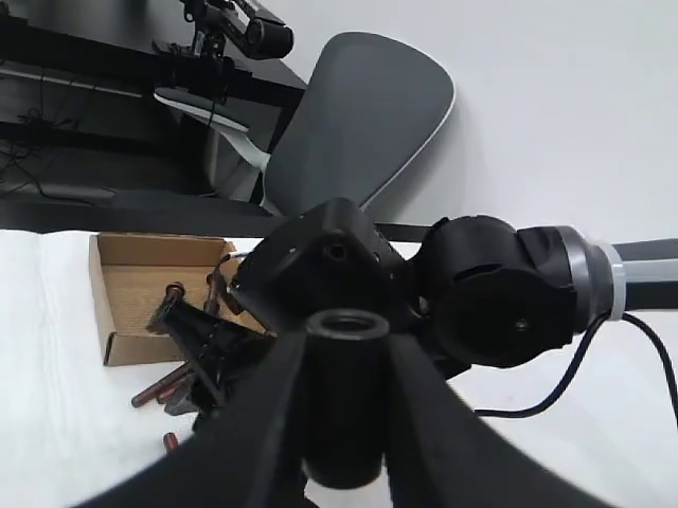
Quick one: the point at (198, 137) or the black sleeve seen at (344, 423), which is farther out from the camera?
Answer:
The farther one is the point at (198, 137).
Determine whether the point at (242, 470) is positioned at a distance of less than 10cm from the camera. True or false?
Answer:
True.
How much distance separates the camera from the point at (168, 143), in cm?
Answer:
I'd estimate 231.0cm.
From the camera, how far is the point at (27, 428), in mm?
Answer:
About 394mm from the camera.
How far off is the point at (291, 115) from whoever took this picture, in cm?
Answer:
It's roughly 157.0cm from the lens.
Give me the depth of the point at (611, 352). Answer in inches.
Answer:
The depth is 33.0in.
